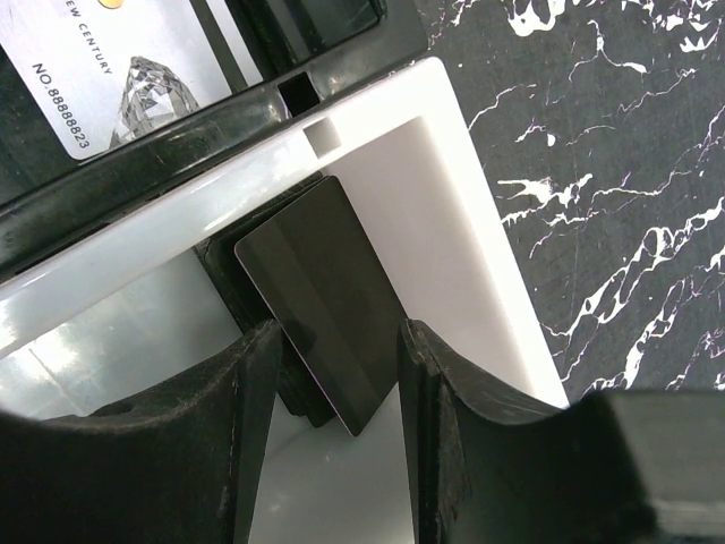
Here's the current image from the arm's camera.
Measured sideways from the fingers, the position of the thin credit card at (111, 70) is 6.8 cm to the left.
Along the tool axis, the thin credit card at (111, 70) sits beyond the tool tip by 5.3 cm.
